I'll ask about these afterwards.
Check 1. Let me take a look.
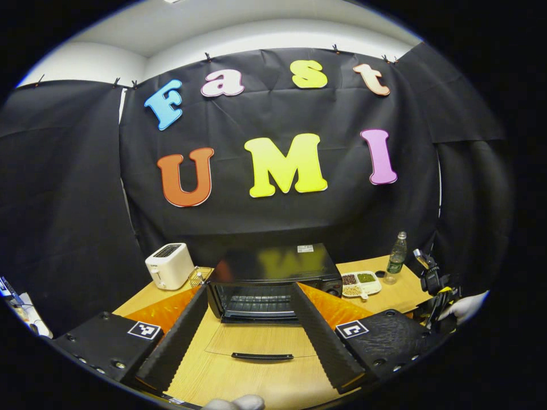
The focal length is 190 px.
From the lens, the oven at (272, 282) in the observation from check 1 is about 13.8 inches away.
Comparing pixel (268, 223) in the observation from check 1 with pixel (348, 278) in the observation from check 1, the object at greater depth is pixel (268, 223) in the observation from check 1.
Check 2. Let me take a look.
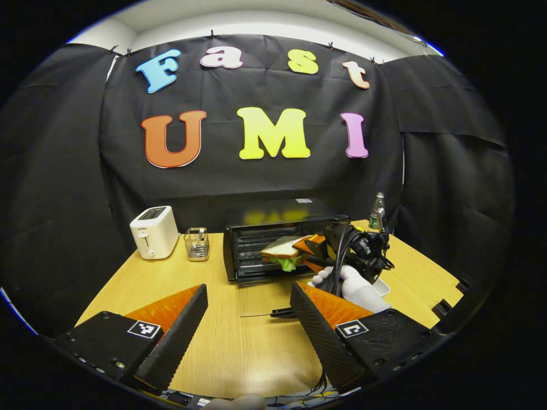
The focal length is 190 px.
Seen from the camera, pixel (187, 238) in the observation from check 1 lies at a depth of 29.9 inches.
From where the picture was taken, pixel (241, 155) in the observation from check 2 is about 29.4 inches away.
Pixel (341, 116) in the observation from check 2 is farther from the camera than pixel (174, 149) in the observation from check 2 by 5.7 inches.
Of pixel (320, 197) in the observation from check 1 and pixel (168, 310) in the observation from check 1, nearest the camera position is pixel (168, 310) in the observation from check 1.
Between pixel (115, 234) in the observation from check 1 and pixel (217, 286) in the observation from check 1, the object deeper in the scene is pixel (115, 234) in the observation from check 1.
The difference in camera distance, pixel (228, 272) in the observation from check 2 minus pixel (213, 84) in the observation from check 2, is -8.1 inches.
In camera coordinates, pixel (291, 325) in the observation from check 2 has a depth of 11.5 inches.
